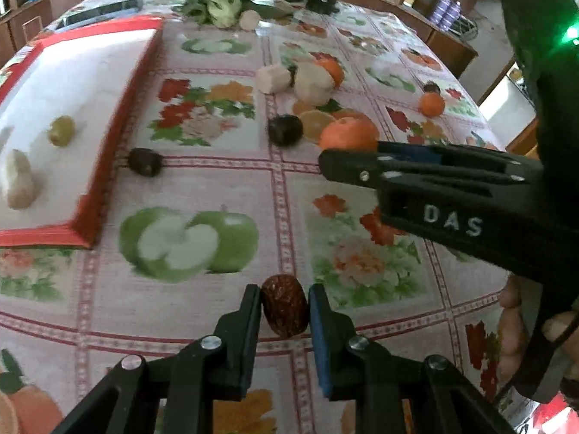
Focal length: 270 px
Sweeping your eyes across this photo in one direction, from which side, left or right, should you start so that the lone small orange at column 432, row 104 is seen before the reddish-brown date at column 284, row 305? right
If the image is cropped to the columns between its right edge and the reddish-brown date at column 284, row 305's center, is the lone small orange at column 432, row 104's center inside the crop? yes
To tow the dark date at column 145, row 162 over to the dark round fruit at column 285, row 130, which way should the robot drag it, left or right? right
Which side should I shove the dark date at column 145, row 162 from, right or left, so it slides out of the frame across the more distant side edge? left
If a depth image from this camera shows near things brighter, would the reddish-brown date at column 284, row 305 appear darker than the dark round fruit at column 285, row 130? no
